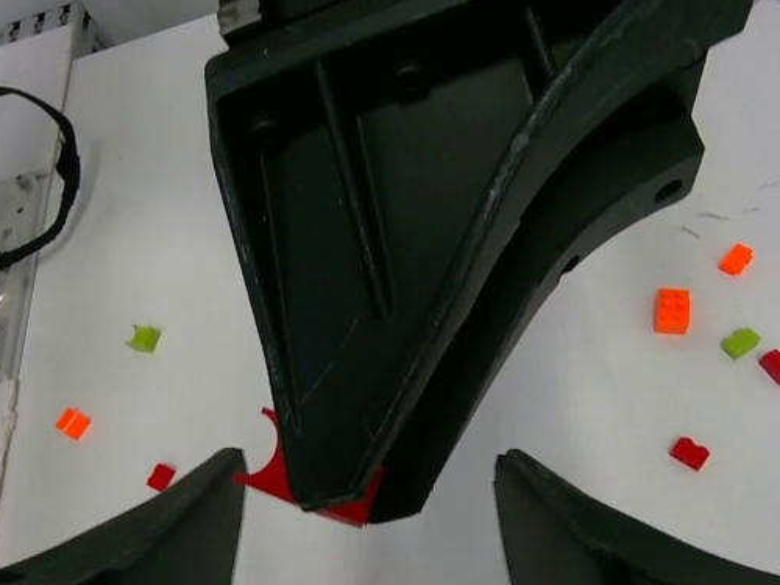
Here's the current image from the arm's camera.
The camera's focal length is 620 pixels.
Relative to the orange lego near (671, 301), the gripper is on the left.
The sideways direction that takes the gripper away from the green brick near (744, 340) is left.
